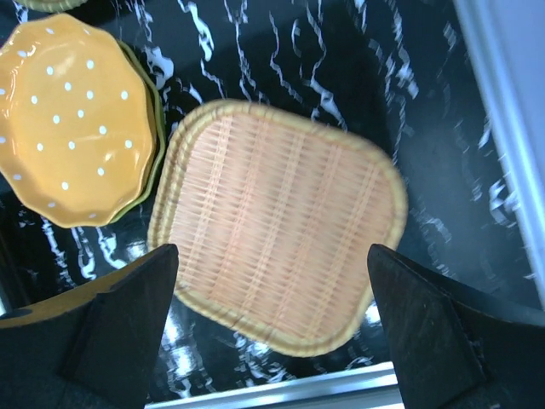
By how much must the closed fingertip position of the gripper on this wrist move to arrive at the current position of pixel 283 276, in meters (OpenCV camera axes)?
(0.009, 0.045, 0.165)

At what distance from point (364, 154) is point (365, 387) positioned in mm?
232

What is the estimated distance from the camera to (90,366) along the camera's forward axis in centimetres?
7.9

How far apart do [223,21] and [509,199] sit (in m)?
0.294

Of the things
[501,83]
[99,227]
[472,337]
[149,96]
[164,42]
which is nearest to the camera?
[472,337]

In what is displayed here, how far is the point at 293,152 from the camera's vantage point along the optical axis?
280mm

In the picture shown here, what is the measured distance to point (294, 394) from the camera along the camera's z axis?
1.153 feet

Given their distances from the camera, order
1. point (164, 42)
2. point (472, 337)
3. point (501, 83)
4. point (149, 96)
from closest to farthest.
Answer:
point (472, 337), point (501, 83), point (149, 96), point (164, 42)

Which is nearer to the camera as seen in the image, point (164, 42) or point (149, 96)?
point (149, 96)

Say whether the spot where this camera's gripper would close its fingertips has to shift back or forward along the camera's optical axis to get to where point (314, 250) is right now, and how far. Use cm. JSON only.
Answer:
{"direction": "forward", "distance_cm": 15.3}

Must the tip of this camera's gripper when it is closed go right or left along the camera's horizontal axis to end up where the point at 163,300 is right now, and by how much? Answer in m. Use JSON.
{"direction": "left", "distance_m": 0.042}

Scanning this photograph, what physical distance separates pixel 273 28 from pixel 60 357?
0.299 m

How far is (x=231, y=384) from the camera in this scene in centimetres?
36.9

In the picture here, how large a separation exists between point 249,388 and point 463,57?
37.9cm

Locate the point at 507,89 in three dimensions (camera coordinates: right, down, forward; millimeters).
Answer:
(182, -94, 260)

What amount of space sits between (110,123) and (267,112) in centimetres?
15.6

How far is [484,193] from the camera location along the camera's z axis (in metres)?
0.278

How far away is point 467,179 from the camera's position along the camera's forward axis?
0.917 feet

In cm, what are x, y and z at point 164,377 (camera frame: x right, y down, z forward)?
(-13.0, 19.8, 38.7)

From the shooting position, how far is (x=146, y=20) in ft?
1.047

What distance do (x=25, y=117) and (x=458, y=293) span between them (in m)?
0.413

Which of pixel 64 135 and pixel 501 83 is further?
pixel 64 135

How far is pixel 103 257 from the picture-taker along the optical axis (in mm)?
378

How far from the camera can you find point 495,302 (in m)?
0.081

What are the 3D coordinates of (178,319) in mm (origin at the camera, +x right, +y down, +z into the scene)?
(-108, 123, 369)

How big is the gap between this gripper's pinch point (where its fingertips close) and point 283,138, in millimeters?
150

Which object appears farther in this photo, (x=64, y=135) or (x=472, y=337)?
(x=64, y=135)
